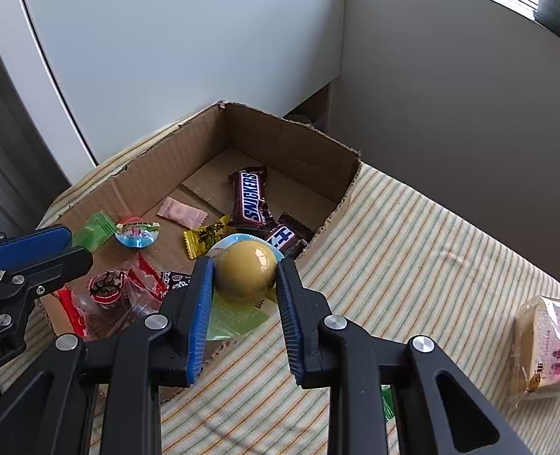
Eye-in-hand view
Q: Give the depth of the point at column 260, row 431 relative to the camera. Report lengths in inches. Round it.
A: 7 in.
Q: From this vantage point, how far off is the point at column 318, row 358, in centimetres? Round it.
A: 8 cm.
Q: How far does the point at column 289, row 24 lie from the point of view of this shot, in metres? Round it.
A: 0.43 m.
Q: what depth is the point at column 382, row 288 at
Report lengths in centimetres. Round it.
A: 24 cm.
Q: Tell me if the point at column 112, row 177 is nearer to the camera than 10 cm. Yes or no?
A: No.
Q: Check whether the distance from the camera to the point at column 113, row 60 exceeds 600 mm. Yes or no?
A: No.
